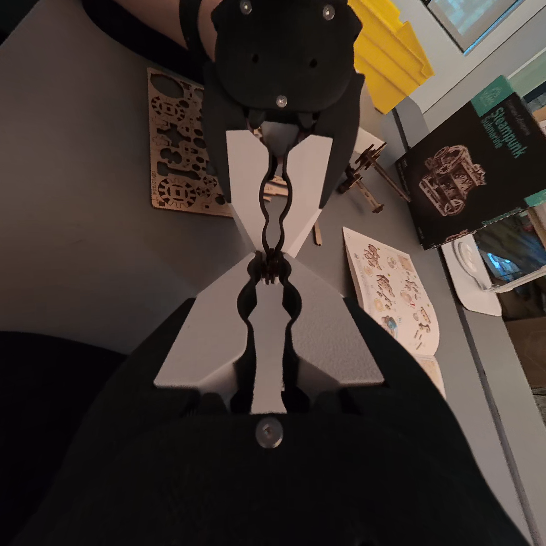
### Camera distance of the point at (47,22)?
roughly 19.6 centimeters

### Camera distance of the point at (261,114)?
roughly 13.0 centimeters

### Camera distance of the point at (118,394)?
roughly 6.1 centimeters

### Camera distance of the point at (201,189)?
roughly 21.1 centimeters

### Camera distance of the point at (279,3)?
roughly 11.1 centimeters

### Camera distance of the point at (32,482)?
roughly 9.7 centimeters

